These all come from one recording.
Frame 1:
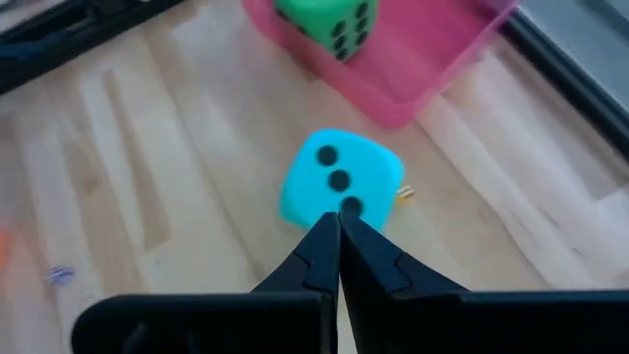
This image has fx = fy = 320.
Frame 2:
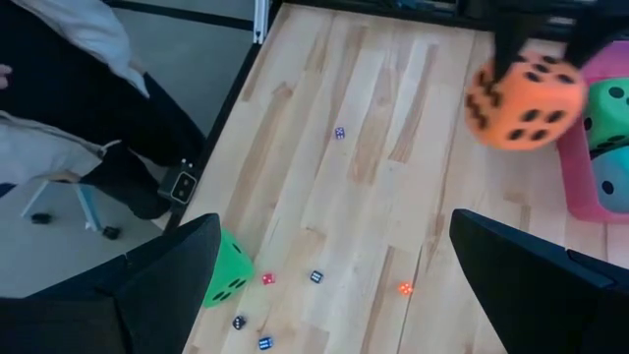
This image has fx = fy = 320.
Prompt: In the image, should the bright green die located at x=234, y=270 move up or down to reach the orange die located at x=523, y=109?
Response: up

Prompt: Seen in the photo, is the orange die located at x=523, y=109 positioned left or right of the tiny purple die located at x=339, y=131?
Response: right

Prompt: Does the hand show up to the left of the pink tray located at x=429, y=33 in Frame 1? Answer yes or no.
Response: yes

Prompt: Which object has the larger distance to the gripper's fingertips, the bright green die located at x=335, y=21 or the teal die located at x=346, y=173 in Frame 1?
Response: bright green die

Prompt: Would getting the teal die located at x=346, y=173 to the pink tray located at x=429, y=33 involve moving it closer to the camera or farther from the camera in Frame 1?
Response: farther

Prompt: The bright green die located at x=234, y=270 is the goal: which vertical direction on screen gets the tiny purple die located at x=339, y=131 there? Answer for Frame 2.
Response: down

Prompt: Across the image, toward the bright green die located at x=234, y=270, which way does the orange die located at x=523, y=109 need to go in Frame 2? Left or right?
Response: left

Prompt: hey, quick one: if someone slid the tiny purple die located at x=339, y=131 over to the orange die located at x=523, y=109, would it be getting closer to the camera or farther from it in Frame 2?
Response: closer

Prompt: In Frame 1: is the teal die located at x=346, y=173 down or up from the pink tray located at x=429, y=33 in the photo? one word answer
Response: down

